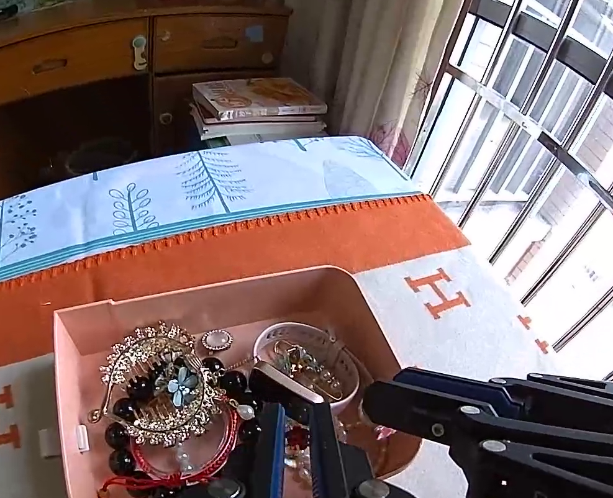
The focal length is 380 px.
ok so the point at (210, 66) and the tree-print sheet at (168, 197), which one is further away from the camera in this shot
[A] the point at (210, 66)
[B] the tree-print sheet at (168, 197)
[A] the point at (210, 66)
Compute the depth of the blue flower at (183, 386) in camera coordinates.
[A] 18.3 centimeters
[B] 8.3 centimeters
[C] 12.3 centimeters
[A] 18.3 centimeters
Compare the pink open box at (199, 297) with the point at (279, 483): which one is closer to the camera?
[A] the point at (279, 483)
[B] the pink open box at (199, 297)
[A] the point at (279, 483)
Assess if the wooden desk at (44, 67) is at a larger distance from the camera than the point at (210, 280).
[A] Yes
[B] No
[A] Yes
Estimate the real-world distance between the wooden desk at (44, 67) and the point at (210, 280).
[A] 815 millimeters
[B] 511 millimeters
[A] 815 millimeters
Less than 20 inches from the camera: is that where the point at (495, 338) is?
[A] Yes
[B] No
[A] Yes
